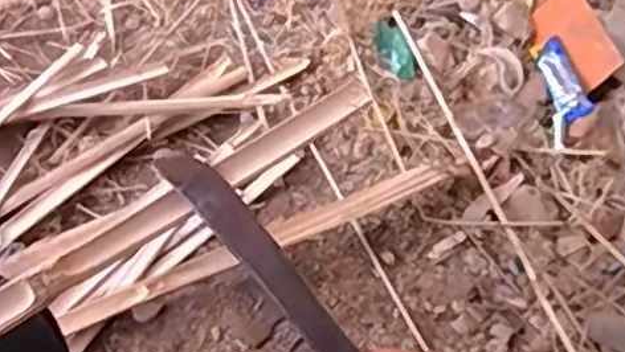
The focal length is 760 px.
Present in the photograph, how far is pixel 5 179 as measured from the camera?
3.456 ft

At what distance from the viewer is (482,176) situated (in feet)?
3.746

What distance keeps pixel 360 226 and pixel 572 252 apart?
12.08 inches

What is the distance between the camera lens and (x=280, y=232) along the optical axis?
3.371 ft

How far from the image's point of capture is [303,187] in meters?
1.136

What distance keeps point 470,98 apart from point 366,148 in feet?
0.596

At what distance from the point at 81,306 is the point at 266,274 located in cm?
50.0

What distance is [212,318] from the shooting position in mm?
976

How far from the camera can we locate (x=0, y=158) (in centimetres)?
108.2

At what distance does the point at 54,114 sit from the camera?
1.115 meters

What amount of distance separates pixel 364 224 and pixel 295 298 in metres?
0.564

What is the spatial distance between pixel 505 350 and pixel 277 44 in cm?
61.0

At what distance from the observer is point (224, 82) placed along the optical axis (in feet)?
3.936

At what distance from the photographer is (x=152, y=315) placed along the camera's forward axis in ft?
3.183

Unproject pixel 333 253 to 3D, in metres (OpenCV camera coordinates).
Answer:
(0.028, 0.110, 1.063)

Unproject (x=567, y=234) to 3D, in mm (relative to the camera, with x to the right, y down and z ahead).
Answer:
(367, 87, 1115)

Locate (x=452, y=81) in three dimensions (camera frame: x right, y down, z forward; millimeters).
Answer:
(218, -146, 1221)

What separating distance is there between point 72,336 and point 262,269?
481 millimetres
